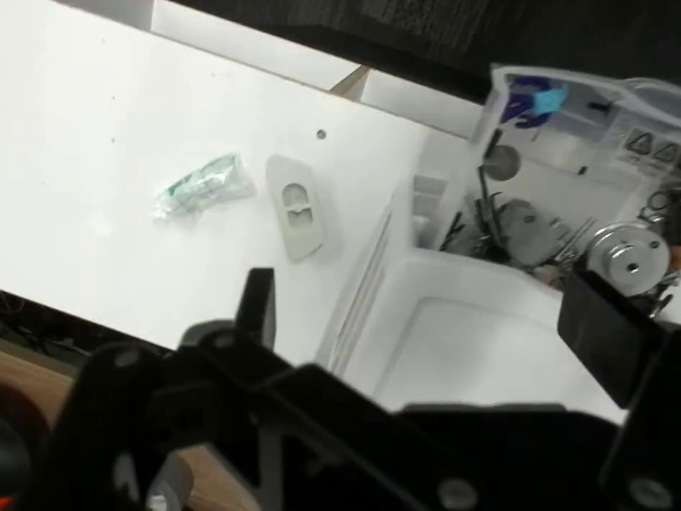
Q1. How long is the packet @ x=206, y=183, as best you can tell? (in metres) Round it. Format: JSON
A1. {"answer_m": 0.08}

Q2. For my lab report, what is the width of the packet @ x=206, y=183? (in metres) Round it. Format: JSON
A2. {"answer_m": 0.04}

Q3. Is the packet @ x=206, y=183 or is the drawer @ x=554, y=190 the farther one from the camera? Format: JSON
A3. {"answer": "packet"}

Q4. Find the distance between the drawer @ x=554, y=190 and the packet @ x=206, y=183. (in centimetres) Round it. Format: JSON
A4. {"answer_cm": 28}

